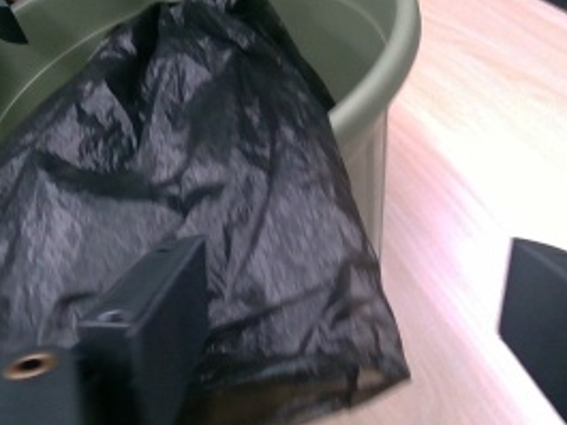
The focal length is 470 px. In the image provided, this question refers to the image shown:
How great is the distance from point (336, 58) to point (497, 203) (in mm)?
173

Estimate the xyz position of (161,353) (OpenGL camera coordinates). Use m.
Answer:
(-0.019, -0.022, -0.072)

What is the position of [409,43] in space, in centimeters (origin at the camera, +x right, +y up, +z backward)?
(4.4, 5.9, -16.3)

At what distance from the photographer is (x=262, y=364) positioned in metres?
0.098

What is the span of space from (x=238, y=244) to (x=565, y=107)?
392mm

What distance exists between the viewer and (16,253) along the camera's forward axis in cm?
13.8

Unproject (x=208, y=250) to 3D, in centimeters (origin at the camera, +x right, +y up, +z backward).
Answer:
(-1.8, -0.9, -11.1)

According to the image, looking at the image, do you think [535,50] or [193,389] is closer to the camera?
[193,389]

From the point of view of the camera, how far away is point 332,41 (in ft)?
0.876

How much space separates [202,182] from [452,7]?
0.495 metres

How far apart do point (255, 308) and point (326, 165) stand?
55 mm

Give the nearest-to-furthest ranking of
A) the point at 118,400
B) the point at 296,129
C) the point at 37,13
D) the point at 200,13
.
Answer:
1. the point at 118,400
2. the point at 296,129
3. the point at 200,13
4. the point at 37,13

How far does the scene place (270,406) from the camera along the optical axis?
0.114m

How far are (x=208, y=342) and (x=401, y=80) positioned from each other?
0.108 metres

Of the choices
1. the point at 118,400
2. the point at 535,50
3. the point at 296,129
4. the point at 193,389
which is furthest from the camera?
the point at 535,50

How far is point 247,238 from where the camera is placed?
112 mm

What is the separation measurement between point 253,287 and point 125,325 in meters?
0.041

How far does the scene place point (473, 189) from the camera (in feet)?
1.179

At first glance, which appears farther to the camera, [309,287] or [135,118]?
[135,118]

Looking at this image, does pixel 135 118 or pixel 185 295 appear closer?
pixel 185 295

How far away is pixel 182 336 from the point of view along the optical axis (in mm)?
82

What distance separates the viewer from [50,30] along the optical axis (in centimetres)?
26.5

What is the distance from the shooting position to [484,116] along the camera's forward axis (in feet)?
1.333
